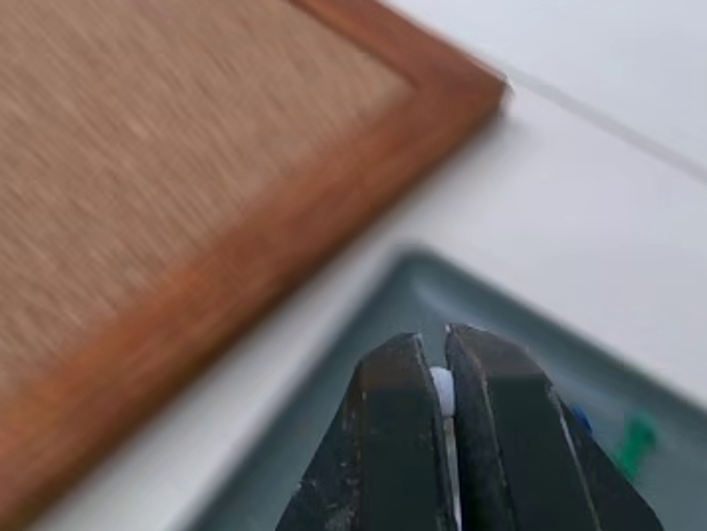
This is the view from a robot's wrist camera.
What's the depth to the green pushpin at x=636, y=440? 16.7 cm
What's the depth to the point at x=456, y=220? 19.9 cm
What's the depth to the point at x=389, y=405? 7.7 cm
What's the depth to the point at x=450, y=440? 8.3 cm
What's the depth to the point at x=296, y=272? 17.3 cm
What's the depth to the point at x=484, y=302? 17.9 cm
